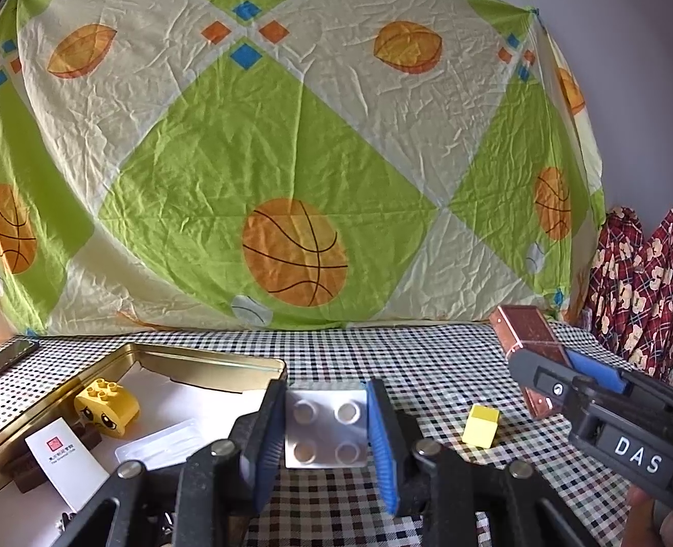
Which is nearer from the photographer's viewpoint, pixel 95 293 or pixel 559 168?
pixel 95 293

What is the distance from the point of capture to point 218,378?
298mm

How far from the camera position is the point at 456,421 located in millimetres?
272

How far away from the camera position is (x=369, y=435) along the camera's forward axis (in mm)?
104

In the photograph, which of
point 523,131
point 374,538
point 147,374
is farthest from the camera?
point 523,131

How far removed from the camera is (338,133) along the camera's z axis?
435 mm

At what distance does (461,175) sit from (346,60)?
0.270 metres

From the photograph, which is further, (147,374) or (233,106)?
(233,106)

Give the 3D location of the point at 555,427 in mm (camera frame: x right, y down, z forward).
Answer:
(238, 155, 244)

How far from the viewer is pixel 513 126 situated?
1.665 ft

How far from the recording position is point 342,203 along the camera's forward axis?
455 millimetres

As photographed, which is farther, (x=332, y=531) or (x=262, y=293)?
(x=262, y=293)

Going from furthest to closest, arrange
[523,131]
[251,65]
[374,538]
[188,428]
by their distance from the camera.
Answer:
[523,131] → [251,65] → [188,428] → [374,538]

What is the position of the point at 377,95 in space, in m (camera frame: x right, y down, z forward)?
(0.067, -0.286, 0.439)

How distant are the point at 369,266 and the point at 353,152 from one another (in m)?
0.176

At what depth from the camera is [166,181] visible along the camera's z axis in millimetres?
386

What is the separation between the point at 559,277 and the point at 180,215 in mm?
746

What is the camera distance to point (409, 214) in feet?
1.589

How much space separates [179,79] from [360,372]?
1.617 ft

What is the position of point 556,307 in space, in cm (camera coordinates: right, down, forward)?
(50.5, 6.1, 58.5)

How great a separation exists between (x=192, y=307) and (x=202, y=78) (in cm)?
35.7

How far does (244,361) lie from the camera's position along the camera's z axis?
0.290 m

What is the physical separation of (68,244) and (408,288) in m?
0.571
